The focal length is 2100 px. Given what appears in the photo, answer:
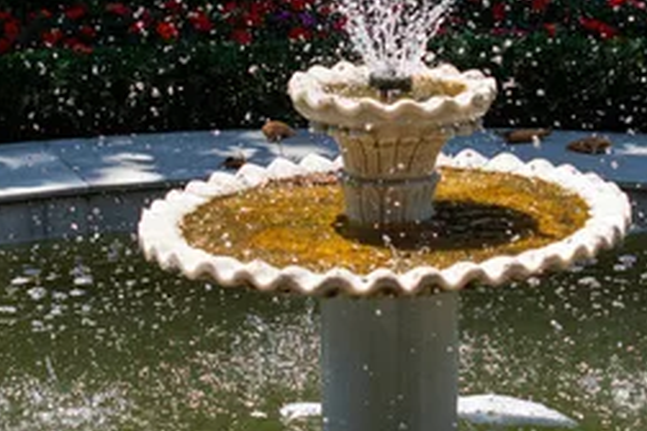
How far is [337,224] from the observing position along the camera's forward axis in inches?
258

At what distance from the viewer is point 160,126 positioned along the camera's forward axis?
33.5ft

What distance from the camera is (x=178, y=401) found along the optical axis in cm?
734

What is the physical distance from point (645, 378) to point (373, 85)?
68.5 inches

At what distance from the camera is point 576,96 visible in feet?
33.3

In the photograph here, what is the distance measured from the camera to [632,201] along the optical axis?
902 cm

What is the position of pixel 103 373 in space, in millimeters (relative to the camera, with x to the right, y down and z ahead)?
(-788, 566, 7621)

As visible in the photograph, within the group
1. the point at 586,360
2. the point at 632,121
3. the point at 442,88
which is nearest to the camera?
the point at 442,88

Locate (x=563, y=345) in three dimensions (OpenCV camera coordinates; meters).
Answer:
(0.89, 0.48, 7.81)

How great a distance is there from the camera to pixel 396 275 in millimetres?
5872

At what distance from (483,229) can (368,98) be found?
0.57 m

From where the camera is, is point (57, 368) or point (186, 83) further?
point (186, 83)

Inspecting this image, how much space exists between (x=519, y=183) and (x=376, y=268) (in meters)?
1.06

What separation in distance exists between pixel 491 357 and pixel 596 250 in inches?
64.5

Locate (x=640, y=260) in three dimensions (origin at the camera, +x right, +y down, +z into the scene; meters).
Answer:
(1.31, 0.19, 8.69)

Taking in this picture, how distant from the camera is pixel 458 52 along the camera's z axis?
10429 mm

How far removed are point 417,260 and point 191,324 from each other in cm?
213

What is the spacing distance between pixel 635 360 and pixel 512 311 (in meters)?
0.68

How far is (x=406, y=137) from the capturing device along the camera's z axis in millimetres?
6237

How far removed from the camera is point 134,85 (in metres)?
10.1

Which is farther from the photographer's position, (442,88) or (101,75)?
(101,75)

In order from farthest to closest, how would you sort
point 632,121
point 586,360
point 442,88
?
point 632,121
point 586,360
point 442,88
